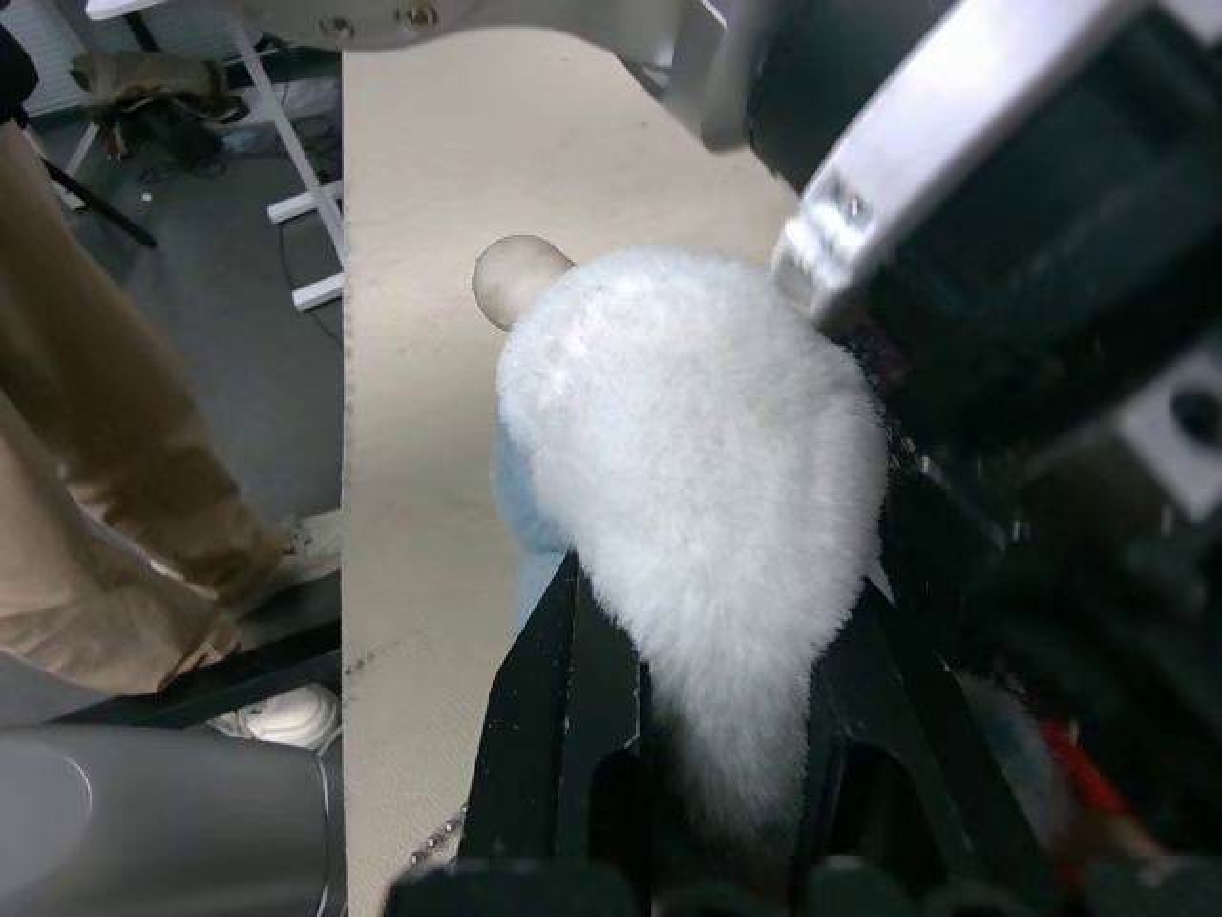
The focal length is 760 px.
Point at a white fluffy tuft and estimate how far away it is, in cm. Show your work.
Pixel: (699, 499)
Edge pixels: (597, 592), (884, 452)
Apparent size = √((884 - 597)² + (592 - 452)²) = 319 px
Physical size ≈ 2.9 cm
Depth = focal length · physical size / apparent size = 760 · 2.9 / 319 = 6.9 cm
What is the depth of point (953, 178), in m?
0.061
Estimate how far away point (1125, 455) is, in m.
0.062
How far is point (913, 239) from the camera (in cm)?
6.3
